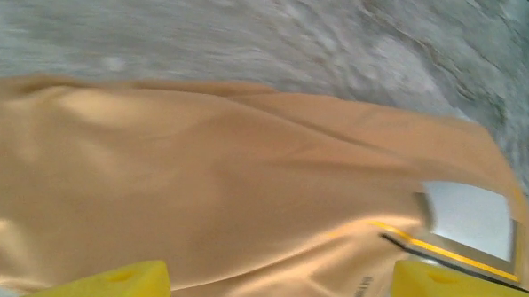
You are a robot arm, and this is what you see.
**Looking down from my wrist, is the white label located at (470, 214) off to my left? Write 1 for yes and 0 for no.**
0

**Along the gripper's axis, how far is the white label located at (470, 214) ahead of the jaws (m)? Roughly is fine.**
0.10 meters.

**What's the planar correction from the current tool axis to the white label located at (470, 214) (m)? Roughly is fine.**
Right 0.11 meters, down 0.05 meters.

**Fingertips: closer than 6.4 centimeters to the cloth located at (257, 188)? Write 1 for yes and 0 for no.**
0

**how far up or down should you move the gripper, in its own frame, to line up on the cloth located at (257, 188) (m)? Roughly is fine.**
Down 0.03 meters.

